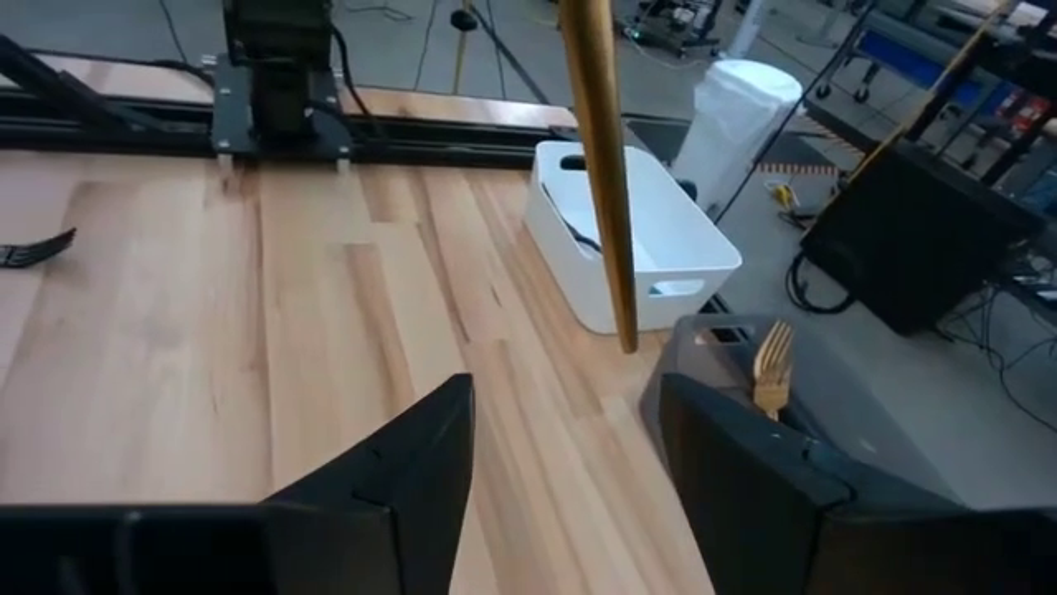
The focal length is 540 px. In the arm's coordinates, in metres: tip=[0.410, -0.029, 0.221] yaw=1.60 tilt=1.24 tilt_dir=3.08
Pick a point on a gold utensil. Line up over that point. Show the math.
Gold utensil: at (585, 40)
Spot straight below the gripper: below the image
Gap right in the image: about -0.015 m
Gap up in the image: about 0.020 m
Image right, in the arm's axes = (cos(yaw), sin(yaw)) = (cos(1.60), sin(1.60)) = (-0.029, 1.000)
Image up, in the arm's axes = (-sin(yaw), cos(yaw)) = (-1.000, -0.029)
Move = gap right * image right + gap up * image up = -0.015 * (-0.029, 1.000) + 0.020 * (-1.000, -0.029) = (-0.020, -0.016) m
New position = tip + move = (0.410, -0.029) + (-0.020, -0.016) = (0.390, -0.045) m
Length of the move = sqrt((-0.020)^2 + (-0.016)^2) = 0.026 m
Already lined up (within 0.02 m)? 0.026 >= 0.02, so no
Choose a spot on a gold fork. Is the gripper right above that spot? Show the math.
Gold fork: at (772, 366)
Spot straight below the gripper: below the image
Gap right in the image: about 0.226 m
Gap up in the image: about 0.210 m
Image right, in the arm's axes = (cos(yaw), sin(yaw)) = (cos(1.60), sin(1.60)) = (-0.029, 1.000)
Image up, in the arm's axes = (-sin(yaw), cos(yaw)) = (-1.000, -0.029)
Move = gap right * image right + gap up * image up = 0.226 * (-0.029, 1.000) + 0.210 * (-1.000, -0.029) = (-0.217, 0.220) m
New position = tip + move = (0.410, -0.029) + (-0.217, 0.220) = (0.193, 0.191) m
Length of the move = sqrt((-0.217)^2 + 0.220^2) = 0.309 m
Lined up (within 0.02 m)? 0.309 >= 0.02, so no
